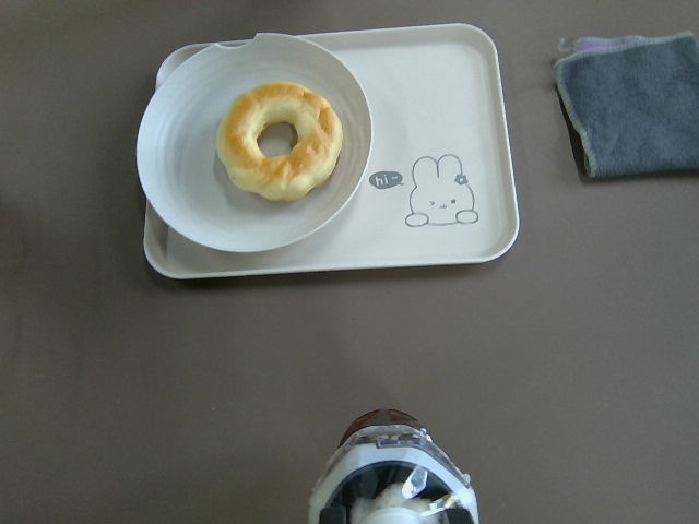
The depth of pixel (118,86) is 19 in.
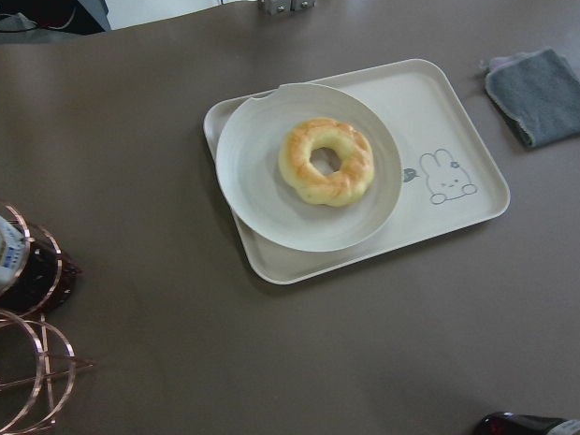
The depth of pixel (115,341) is 16 in.
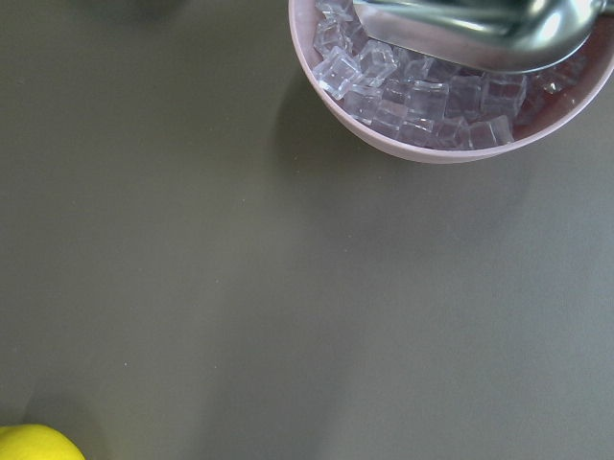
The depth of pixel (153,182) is 14 in.
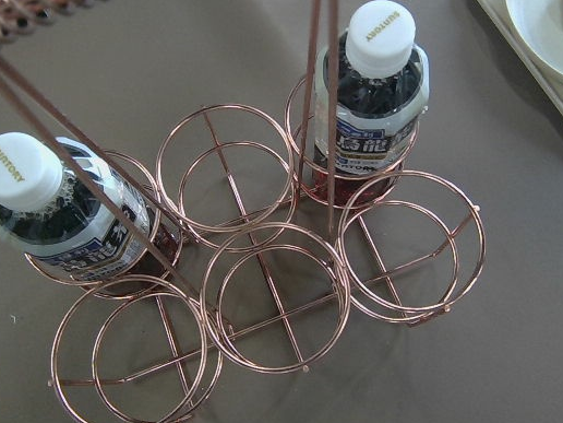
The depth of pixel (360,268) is 16 in.
